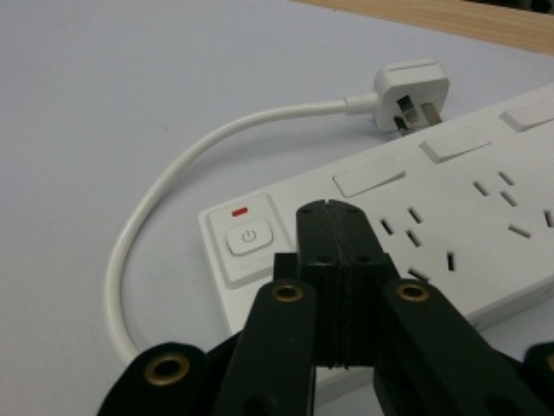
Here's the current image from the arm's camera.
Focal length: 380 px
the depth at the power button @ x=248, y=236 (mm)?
150 mm
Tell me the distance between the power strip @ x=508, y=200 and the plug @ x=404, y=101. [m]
0.073 m
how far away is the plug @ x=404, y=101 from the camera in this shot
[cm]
19.3 cm
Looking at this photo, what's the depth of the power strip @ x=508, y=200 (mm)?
151 mm
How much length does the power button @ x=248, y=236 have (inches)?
0.7 in
